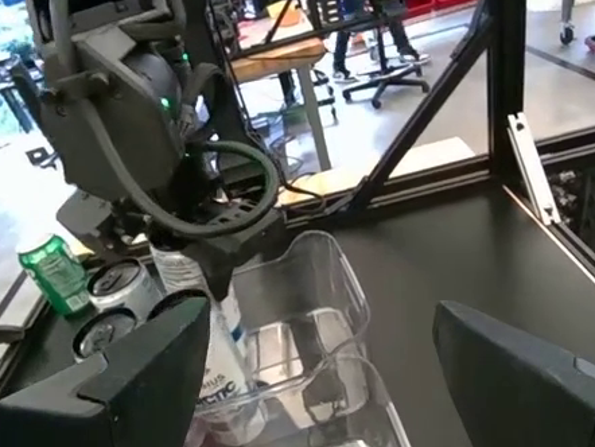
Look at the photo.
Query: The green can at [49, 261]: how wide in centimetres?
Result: It's about 6.3cm across.
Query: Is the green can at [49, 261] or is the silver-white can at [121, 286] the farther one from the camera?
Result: The green can is deeper.
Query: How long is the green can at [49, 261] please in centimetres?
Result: Approximately 12.4cm.
